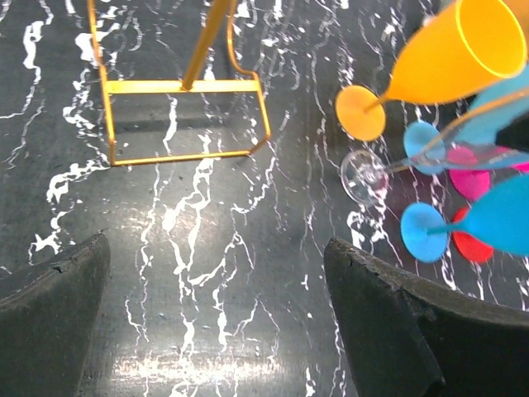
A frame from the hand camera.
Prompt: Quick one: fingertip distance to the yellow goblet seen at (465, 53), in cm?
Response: 28.3

